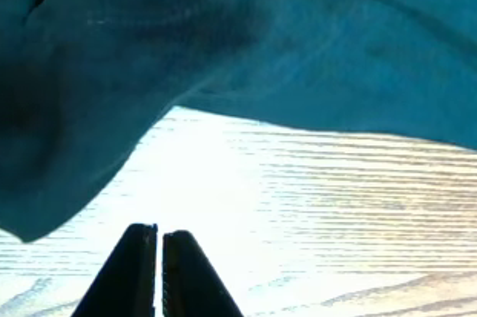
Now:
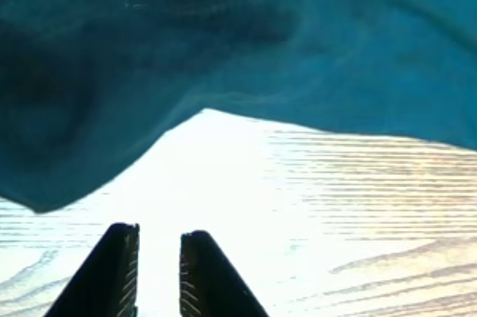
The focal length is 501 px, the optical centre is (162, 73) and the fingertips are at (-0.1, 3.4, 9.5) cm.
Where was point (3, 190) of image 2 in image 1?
out of view
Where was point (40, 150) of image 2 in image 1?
[13, 179]
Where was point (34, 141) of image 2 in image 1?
[8, 169]
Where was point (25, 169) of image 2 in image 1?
out of view
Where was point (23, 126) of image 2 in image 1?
out of view
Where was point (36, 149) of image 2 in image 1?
[9, 177]
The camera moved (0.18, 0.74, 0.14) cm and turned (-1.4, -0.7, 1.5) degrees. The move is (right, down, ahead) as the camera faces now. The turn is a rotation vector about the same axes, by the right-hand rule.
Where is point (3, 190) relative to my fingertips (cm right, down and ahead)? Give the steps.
Same point in image 1: out of view, so can't triangulate
Estimated depth ≈ 18.2 cm
Right of the camera = (x - centre x) × depth / focal length = (3 - 162) × 18.2 / 501 = -5.8 cm
Down from the camera = (y - centre y) × depth / focal length = (190 - 73) × 18.2 / 501 = 4.3 cm
From the fingertips = (right, down, depth) - fingertips = (-5.8, 4.3, 18.2) - (-0.1, 3.4, 9.5) = (-5.7, 0.9, 8.7) cm
Is that point where the fingertips would close? no
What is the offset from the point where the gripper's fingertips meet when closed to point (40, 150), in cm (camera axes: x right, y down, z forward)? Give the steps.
Same point in image 1: (13, 179)
Lens distortion: small
Without the rotation = (13, 179) rotated by (1.4, 0.7, -1.5) degrees = (23, 170)
Disparity in y = 170 - 150 = 20 px
Pixels from centre = 170 - 73 = 97 px
Depth = (focal length × move down - pixels from centre × move ahead) / disparity = (501 × 0.74 - 97 × 0.14) / 20 = (370.74 - 13.58) / 20 = 357.16 / 20 = 17.9 cm
Right of the camera = (x - centre x) × depth / focal length = (40 - 162) × 17.9 / 501 = -4.4 cm
Down from the camera = (y - centre y) × depth / focal length = (150 - 73) × 17.9 / 501 = 2.8 cm
From the fingertips = (right, down, depth) - fingertips = (-4.4, 2.8, 17.9) - (-0.1, 3.4, 9.5) = (-4.3, -0.6, 8.4) cm
Is that point where the fingertips would close? no
